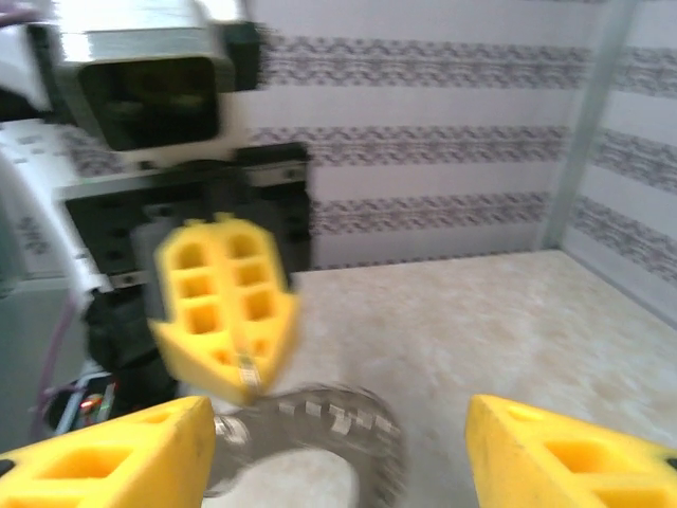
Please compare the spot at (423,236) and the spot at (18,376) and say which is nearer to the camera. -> spot at (18,376)
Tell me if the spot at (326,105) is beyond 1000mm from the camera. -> No.
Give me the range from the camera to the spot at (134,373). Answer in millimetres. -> 419
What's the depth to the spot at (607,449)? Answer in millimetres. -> 68
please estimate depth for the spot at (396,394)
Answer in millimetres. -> 496
